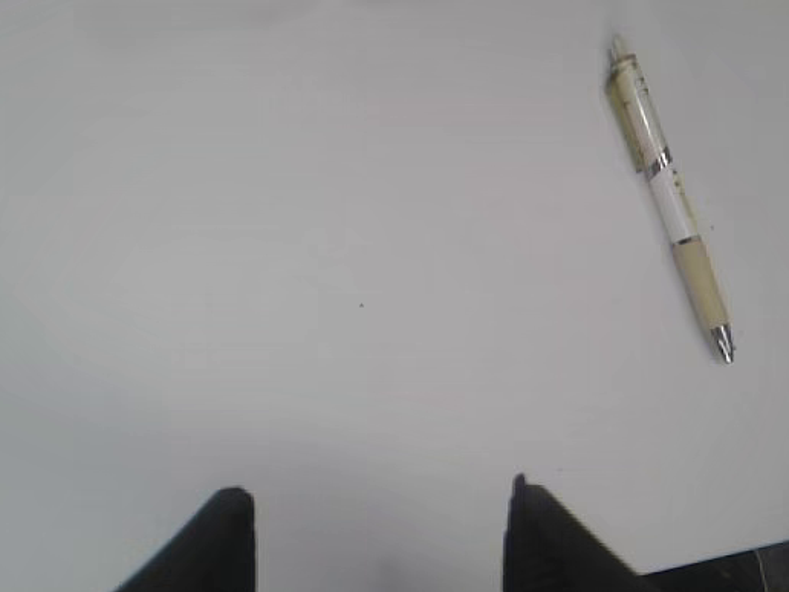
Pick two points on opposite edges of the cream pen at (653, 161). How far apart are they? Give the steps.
Real size ≈ 14.4 cm
Endpoints: (612, 50), (727, 362)
Size in pixels = √((727 - 612)² + (362 - 50)²) = 333 px
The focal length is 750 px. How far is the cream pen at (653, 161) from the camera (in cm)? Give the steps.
Distance = focal length · real size / size in pixels = 750 · 14.4 / 333 = 32.4 cm
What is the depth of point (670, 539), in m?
0.317
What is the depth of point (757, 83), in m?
0.339
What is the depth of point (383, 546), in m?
0.305
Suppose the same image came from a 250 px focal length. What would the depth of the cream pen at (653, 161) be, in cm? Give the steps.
Distance = focal length · real size / size in pixels = 250 · 14.4 / 333 = 10.8 cm
